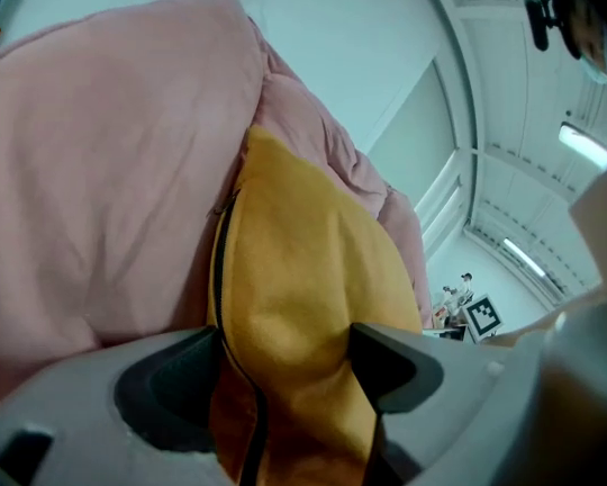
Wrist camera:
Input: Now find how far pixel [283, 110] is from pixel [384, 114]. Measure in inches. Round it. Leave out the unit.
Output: 47
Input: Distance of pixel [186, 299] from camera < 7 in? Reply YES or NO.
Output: YES.
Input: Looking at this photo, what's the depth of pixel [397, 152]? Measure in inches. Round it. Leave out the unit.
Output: 52
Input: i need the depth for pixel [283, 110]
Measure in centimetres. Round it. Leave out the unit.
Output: 17
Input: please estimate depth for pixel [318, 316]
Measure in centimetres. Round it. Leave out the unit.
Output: 8
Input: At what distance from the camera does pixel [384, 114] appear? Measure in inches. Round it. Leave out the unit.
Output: 37
